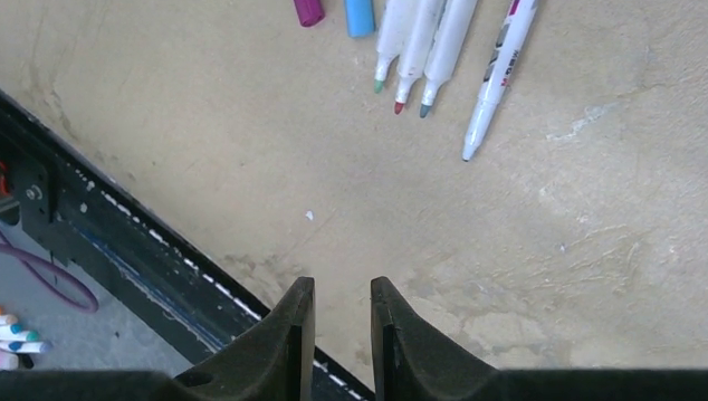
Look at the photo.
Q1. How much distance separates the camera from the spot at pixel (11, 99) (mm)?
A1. 422

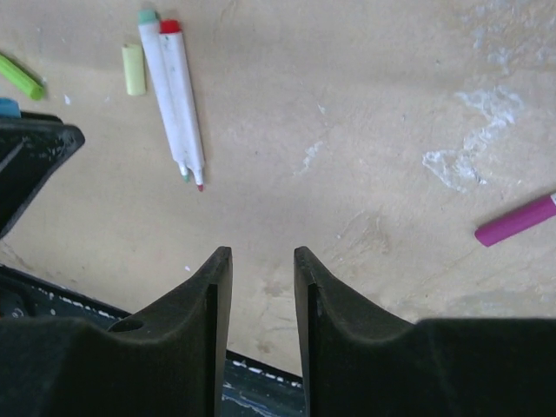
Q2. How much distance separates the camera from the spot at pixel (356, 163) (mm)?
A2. 231

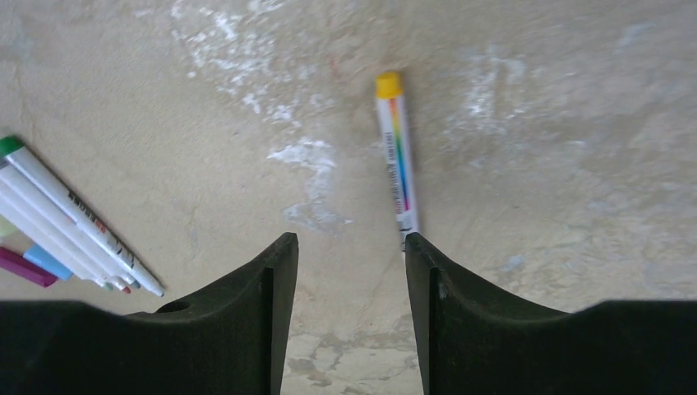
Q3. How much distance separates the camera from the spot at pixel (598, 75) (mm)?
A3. 132

